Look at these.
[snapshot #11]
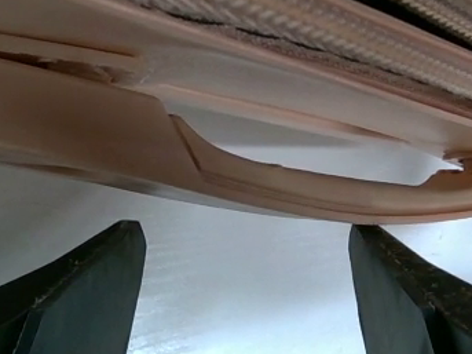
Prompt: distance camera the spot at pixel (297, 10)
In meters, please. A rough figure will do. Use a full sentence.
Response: In camera coordinates, the spot at pixel (297, 10) has a depth of 0.06 meters.

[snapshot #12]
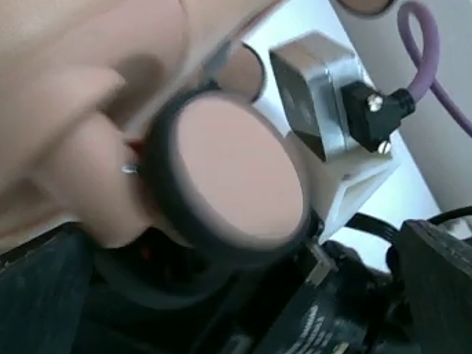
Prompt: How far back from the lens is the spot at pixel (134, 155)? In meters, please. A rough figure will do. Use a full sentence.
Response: The estimated depth of the spot at pixel (134, 155) from the camera is 0.14 meters.

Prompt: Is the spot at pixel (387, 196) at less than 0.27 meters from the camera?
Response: no

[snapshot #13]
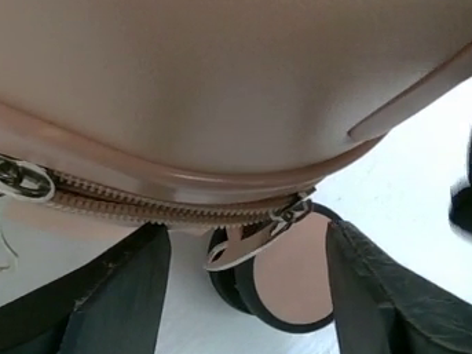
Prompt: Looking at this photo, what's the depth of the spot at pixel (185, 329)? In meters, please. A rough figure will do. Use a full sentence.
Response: The depth of the spot at pixel (185, 329) is 0.24 meters.

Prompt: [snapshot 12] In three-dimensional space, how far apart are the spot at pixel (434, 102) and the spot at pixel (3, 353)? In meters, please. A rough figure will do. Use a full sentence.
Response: Taking depth into account, the spot at pixel (434, 102) and the spot at pixel (3, 353) are 0.69 meters apart.

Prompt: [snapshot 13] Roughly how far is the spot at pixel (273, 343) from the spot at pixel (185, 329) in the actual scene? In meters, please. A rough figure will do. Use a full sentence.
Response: Measured point to point, the spot at pixel (273, 343) and the spot at pixel (185, 329) are 0.05 meters apart.

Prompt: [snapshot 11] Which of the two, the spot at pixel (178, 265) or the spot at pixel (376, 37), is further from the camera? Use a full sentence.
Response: Between the spot at pixel (178, 265) and the spot at pixel (376, 37), the one lying at greater depth is the spot at pixel (178, 265).

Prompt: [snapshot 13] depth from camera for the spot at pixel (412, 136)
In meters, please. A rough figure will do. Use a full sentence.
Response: The scene depth at the spot at pixel (412, 136) is 0.34 meters.

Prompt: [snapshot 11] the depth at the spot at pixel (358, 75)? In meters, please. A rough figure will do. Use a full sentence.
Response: The photo places the spot at pixel (358, 75) at a depth of 0.08 meters.

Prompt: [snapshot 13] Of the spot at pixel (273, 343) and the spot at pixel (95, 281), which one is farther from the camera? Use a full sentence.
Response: Between the spot at pixel (95, 281) and the spot at pixel (273, 343), the more distant from the lens is the spot at pixel (273, 343).

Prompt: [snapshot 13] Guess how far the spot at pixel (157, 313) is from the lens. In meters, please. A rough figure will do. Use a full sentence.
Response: Seen from the camera, the spot at pixel (157, 313) lies at a depth of 0.14 meters.

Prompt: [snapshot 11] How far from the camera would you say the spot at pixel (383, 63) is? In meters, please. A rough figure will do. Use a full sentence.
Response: The photo places the spot at pixel (383, 63) at a depth of 0.08 meters.

